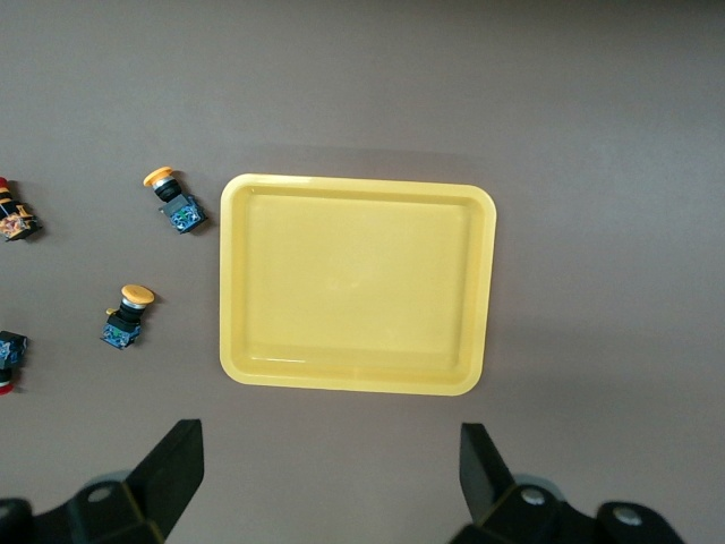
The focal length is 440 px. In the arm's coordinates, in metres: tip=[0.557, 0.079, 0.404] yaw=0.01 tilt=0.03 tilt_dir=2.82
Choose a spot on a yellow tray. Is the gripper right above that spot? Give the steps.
Yellow tray: pixel (356, 280)
Spot straight below the gripper: (363, 286)
Error right in the image ≈ -0.009 m
Error up in the image ≈ 0.008 m
Image right, in the arm's axes = (cos(yaw), sin(yaw)) = (cos(0.01), sin(0.01)) = (1.000, 0.010)
Image up, in the arm's axes = (-sin(yaw), cos(yaw)) = (-0.010, 1.000)
Move = error right × image right + error up × image up = -0.009 × (1.000, 0.010) + 0.008 × (-0.010, 1.000) = (-0.009, 0.008) m
Goal = tip + move = (0.557, 0.079) + (-0.009, 0.008) = (0.548, 0.087) m
Length of the move = √((-0.009)² + 0.008²) = 0.012 m
Lined up (within 0.02 m)? 0.012 < 0.02, so yes
